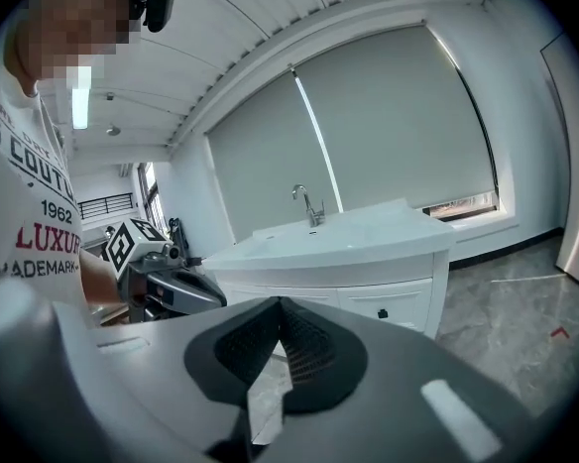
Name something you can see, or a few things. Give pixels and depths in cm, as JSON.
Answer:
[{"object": "cabinet", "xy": [367, 271], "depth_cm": 42.8}]

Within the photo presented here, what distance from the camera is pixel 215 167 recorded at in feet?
7.486

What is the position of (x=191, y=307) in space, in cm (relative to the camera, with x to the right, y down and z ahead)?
(-12.3, 9.8, 15.9)

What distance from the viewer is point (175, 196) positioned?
9.227ft

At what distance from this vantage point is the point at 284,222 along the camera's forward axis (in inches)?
78.73

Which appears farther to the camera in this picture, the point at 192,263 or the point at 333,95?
the point at 192,263

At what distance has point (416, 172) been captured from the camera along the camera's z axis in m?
1.168

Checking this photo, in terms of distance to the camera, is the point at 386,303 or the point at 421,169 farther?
the point at 421,169

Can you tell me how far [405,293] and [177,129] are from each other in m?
3.672

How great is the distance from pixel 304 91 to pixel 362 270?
197.6 cm

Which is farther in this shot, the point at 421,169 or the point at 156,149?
the point at 156,149

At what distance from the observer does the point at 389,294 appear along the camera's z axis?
40.9 centimetres

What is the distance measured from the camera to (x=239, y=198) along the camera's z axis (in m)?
2.224

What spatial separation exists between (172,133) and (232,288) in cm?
324.2

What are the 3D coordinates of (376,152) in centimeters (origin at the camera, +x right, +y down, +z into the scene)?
(88.3, -79.4, 128.6)

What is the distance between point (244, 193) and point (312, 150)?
1.174 meters

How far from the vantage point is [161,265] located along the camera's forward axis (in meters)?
0.177

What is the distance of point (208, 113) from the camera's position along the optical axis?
1800mm
